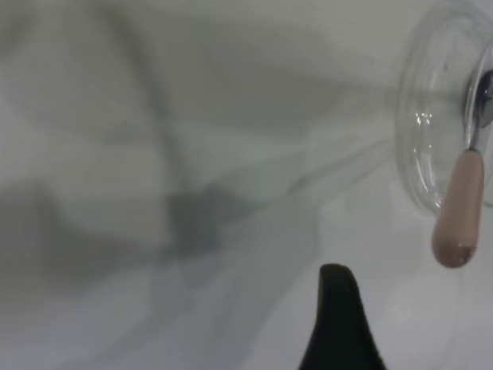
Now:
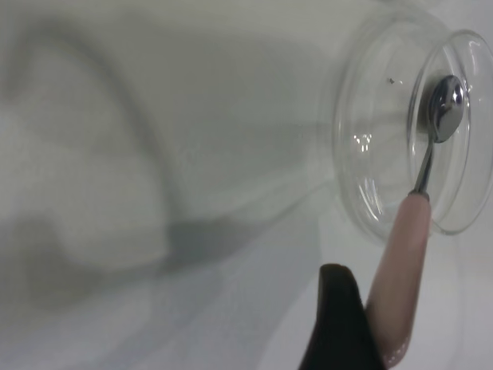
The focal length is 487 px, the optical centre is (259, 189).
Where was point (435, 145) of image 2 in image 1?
[479, 129]
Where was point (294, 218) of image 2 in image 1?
[364, 177]
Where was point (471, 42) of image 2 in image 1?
out of view
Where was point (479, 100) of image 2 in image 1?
out of view
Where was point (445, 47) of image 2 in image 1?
out of view
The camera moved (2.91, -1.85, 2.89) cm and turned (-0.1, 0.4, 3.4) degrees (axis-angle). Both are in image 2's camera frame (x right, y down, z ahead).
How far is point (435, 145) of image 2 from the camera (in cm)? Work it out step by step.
Same point in image 1: (479, 129)
Lens distortion: small
Corrected for the turn = (479, 129) rotated by (0.1, -0.4, -3.4) degrees = (471, 116)
Disparity in x = 471 - 435 = 36 px
Pixels from centre = 471 - 259 = 212 px
Depth = (focal length * move right - pixels from centre * move ahead) / disparity = (487 * 2.91 - 212 * 2.89) / 36 = (1417.17 - 612.68) / 36 = 804.49 / 36 = 22.3 cm
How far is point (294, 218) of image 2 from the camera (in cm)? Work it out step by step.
Same point in image 1: (364, 177)
Lens distortion: small
Corrected for the turn = (364, 177) rotated by (0.1, -0.4, -3.4) degrees = (360, 170)
Disparity in x = 360 - 294 = 66 px
Pixels from centre = 360 - 259 = 101 px
Depth = (focal length * move right - pixels from centre * move ahead) / disparity = (487 * 2.91 - 101 * 2.89) / 66 = (1417.17 - 291.89) / 66 = 1125.28 / 66 = 17.0 cm
